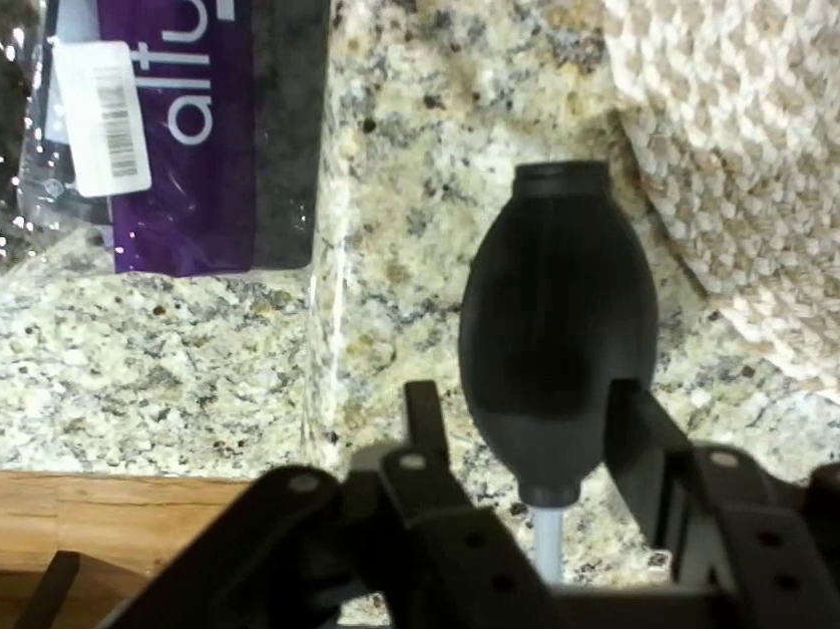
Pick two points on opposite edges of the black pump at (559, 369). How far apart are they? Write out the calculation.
True size ≈ 5.0 cm
Opposite edges: (460, 369), (653, 369)
Apparent size = 653 - 460 = 193 px
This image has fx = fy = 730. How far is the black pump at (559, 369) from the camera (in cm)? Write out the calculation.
Depth = focal length · true size / apparent size = 730 · 5.0 / 193 = 18.9 cm
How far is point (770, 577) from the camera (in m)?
0.090
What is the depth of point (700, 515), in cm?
11.7
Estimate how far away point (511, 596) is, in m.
0.087
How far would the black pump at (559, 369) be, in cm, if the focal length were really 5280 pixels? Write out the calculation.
Depth = focal length · true size / apparent size = 5280 · 5.0 / 193 = 136.8 cm
